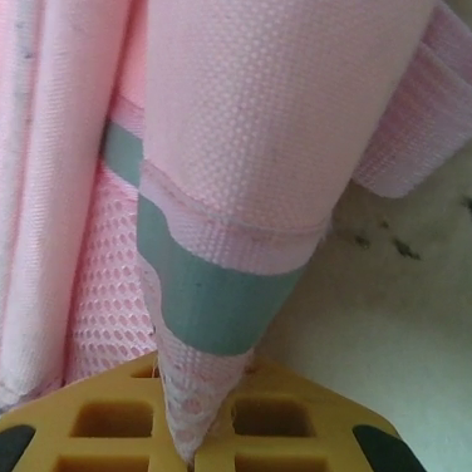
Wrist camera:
How much approach distance remains between the fingertips and the bag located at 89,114 in cm?
1.2 cm
lateral delta fingertips to the bag
Measure in cm.
1.8 cm left
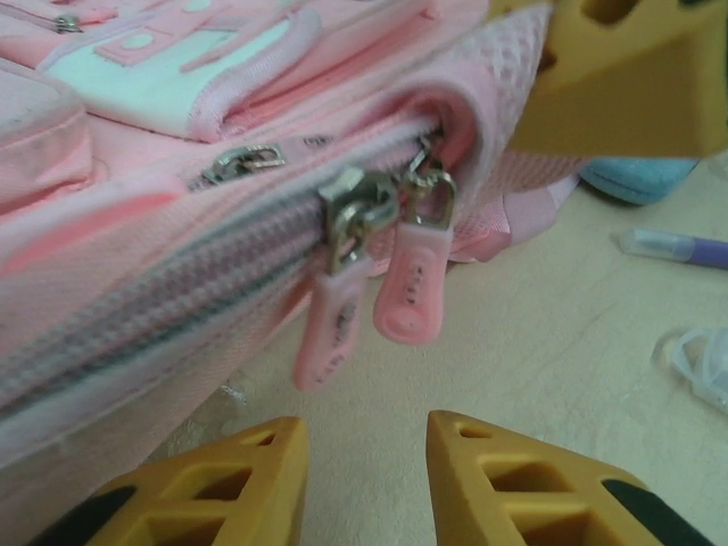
How much approach distance remains between the fingertips and the pink strap located at 178,22?
(A) 7.2 cm
(B) 60.1 cm
(C) 29.6 cm
(D) 14.5 cm
D
lateral delta fingertips to the bag located at 167,238
(A) 2.6 cm right
(B) 2.6 cm left
B
